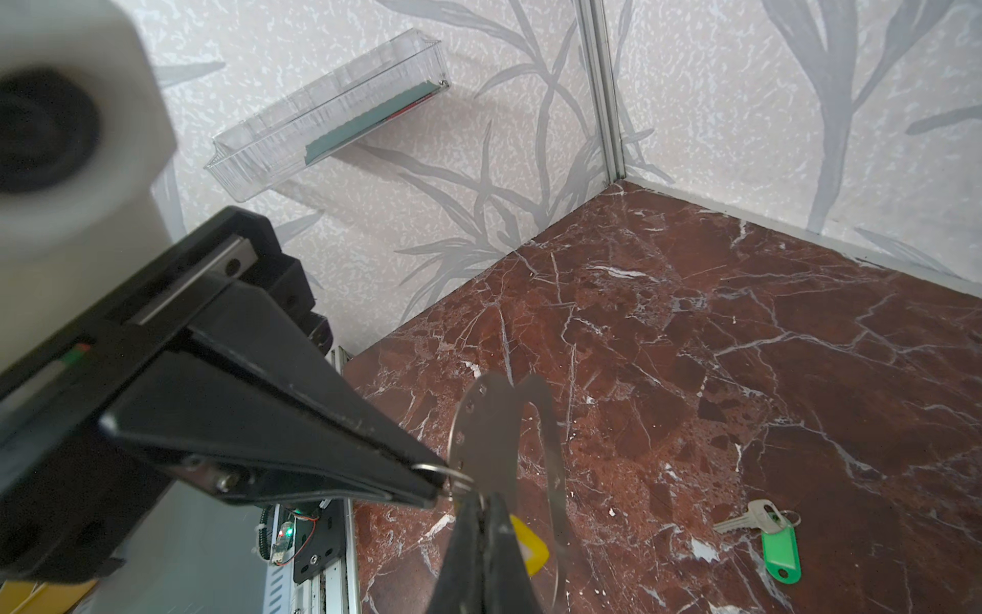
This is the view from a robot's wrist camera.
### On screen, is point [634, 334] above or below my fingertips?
Above.

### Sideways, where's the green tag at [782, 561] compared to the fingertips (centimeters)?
24.8 to the right

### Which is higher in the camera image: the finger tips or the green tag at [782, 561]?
The finger tips.

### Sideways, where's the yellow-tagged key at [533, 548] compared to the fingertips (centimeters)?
1.9 to the right

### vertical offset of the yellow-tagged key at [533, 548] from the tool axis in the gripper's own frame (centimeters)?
3.0 down

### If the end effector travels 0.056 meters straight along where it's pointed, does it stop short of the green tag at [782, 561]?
Yes.

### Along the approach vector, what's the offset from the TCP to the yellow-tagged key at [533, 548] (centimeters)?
0.7

